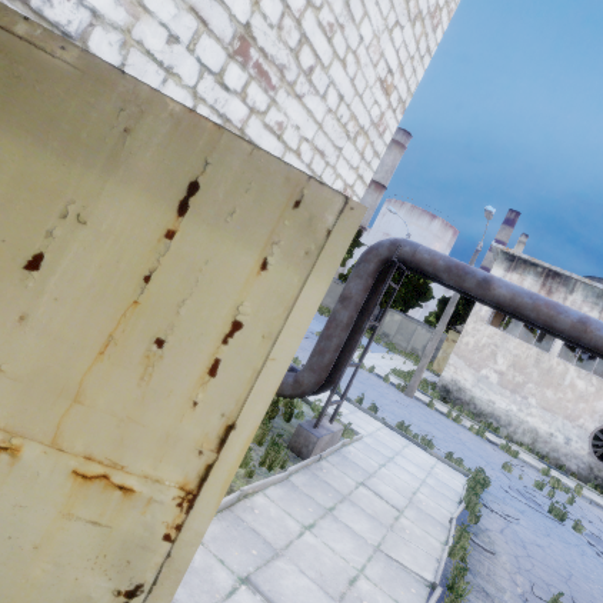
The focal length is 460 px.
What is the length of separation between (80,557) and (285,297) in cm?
163

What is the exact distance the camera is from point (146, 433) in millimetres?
2481

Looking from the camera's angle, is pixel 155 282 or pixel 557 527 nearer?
pixel 155 282

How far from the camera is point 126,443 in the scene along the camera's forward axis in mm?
2470

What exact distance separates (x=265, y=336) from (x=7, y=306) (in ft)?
4.00

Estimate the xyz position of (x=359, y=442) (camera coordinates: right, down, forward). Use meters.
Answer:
(1.67, 3.85, 13.49)

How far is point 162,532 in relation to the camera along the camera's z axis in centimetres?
260

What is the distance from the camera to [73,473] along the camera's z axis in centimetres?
244

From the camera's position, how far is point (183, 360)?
8.02 feet

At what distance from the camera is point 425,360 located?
2414 centimetres

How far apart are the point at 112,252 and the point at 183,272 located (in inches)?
13.8

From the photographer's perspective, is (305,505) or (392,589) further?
(305,505)

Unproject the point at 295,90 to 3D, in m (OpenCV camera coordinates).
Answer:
(-0.07, -2.37, 4.85)

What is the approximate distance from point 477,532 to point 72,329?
11.6 meters

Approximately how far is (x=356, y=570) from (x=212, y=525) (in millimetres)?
2395

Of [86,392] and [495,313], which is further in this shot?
[495,313]

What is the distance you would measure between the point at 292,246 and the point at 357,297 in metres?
8.17

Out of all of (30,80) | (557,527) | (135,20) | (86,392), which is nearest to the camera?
(30,80)

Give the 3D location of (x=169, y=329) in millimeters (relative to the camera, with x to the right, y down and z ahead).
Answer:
(-666, 123, 2398)

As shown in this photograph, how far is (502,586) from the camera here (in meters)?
9.41

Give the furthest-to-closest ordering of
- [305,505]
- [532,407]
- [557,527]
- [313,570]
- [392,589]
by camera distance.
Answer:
[532,407] → [557,527] → [305,505] → [392,589] → [313,570]

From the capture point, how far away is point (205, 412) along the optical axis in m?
2.52

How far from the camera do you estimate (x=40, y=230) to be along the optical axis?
2.18m
